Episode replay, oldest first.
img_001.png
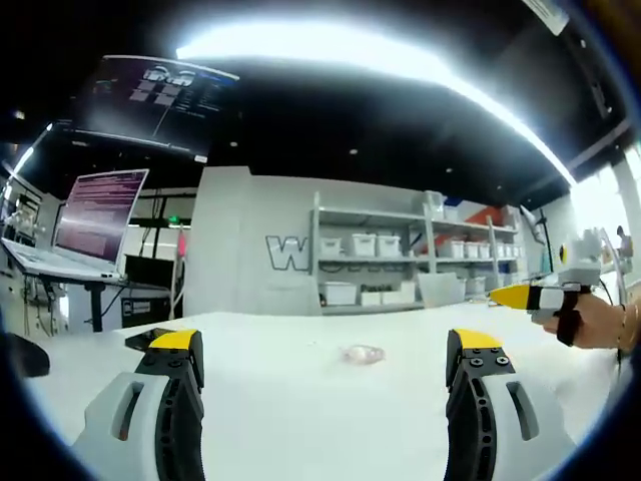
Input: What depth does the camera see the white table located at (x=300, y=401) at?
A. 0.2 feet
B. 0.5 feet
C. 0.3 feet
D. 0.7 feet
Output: D. 0.7 feet
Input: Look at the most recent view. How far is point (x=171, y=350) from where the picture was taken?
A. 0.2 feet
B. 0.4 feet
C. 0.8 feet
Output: A. 0.2 feet
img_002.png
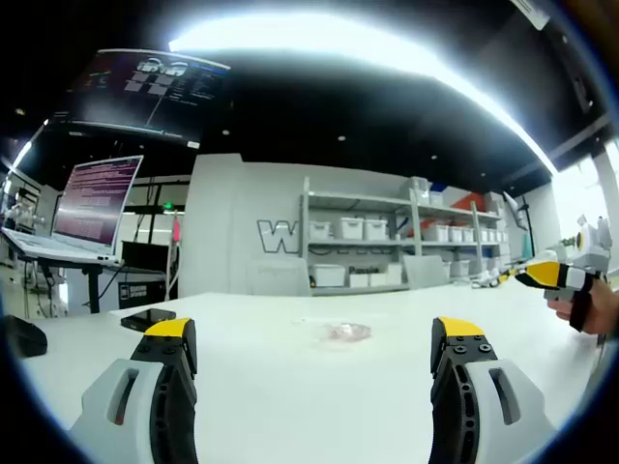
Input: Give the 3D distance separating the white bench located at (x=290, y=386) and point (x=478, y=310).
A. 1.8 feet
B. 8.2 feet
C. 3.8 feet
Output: A. 1.8 feet
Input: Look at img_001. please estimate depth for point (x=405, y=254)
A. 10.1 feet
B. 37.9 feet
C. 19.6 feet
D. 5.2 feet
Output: A. 10.1 feet
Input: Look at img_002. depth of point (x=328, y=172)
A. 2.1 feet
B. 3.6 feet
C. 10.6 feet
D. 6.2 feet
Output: C. 10.6 feet
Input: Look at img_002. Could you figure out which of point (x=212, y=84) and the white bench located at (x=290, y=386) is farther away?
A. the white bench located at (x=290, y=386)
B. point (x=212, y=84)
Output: B. point (x=212, y=84)
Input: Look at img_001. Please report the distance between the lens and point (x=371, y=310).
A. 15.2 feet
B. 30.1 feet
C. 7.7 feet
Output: C. 7.7 feet
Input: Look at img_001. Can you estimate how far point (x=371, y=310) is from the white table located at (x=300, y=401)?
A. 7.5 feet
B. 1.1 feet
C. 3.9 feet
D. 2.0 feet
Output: A. 7.5 feet
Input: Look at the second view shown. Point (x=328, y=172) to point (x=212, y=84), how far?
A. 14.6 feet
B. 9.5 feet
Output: B. 9.5 feet
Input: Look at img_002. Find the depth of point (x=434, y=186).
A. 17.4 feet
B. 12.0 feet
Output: B. 12.0 feet
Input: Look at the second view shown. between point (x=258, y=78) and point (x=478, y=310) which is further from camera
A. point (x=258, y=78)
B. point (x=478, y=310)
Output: A. point (x=258, y=78)
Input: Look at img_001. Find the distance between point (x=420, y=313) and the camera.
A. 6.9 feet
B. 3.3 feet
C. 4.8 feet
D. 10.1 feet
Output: B. 3.3 feet
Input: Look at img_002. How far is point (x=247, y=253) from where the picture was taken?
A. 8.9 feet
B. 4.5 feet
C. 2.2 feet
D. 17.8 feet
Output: A. 8.9 feet
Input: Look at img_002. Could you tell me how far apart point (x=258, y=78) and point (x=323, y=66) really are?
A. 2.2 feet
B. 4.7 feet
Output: A. 2.2 feet
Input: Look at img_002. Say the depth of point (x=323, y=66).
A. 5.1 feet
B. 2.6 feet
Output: A. 5.1 feet
